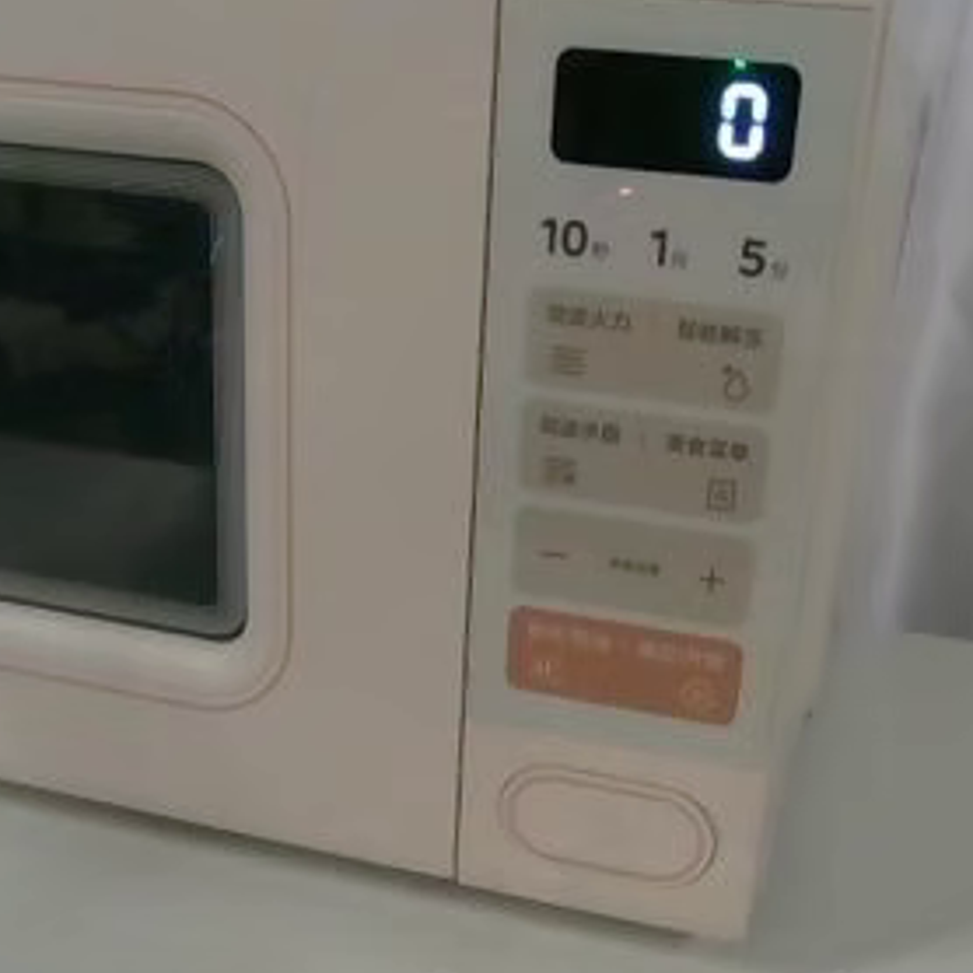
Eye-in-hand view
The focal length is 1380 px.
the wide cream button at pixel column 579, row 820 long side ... 2.2 in.
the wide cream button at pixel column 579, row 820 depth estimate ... 14.1 in.
